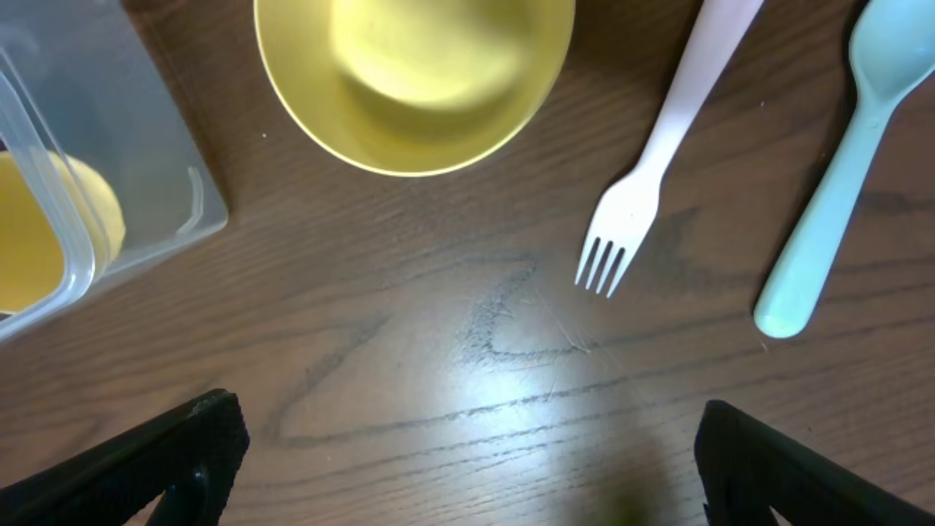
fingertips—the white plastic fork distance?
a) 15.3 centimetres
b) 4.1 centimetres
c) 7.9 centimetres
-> a)
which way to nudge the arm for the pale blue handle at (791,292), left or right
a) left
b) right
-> b)
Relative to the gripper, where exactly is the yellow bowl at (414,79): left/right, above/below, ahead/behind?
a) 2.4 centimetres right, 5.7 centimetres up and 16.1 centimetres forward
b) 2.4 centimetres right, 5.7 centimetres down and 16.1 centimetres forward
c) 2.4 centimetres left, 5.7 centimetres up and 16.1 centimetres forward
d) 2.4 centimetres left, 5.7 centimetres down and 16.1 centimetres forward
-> c)
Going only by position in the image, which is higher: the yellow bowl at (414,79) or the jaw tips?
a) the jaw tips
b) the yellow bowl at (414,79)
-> b)
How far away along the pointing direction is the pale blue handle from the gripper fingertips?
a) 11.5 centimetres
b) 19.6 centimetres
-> a)
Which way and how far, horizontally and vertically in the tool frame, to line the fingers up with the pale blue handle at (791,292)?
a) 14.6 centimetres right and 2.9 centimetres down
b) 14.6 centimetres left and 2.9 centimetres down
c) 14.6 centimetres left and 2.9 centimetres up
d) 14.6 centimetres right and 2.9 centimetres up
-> a)
